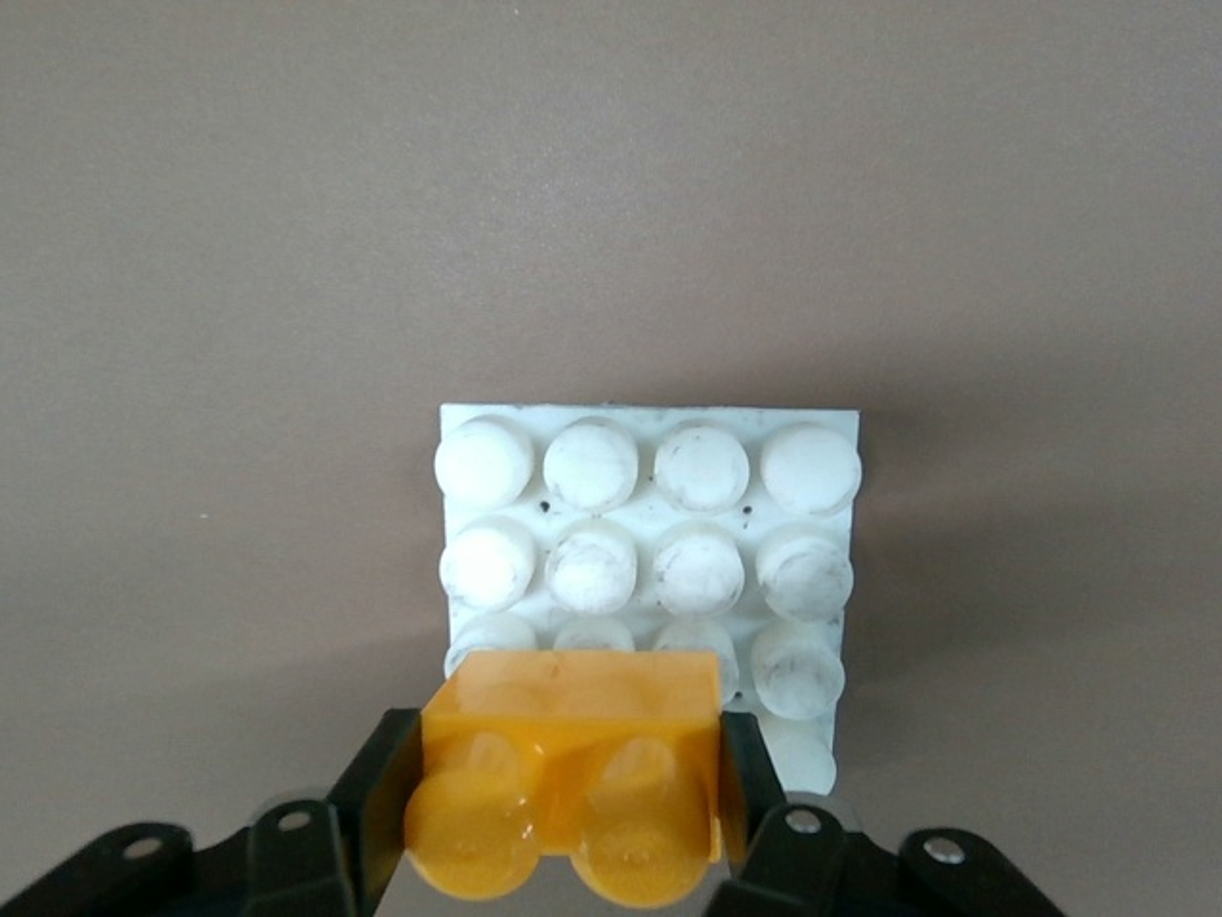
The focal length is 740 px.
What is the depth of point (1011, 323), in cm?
21.9
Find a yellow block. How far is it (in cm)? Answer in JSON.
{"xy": [579, 753], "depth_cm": 14.2}
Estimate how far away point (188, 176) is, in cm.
22.1
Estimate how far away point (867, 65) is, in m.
0.206
